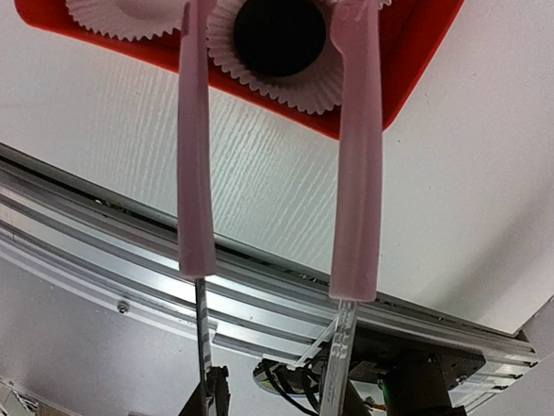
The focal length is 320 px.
Tell me the distance between the camera and the paper cup at <301, 97>. (in mm) 153
What's the distance from my viewpoint to the dark cookie at <279, 30>? (in mm) 144
Give the depth of the spot at pixel <113, 357> relative to the camera. (in mm) 306
From where the camera is, is the spot at pixel <252, 352> the more distant one compared to the spot at pixel <397, 148>? Yes
Between the spot at pixel <63, 402> and the spot at pixel <24, 152>, which is nearer the lens? spot at pixel <24, 152>
Find the depth of the spot at pixel <363, 393>. (in mm) 314
How far is the spot at pixel <254, 388> from where the picture was taken? (in mm) 320
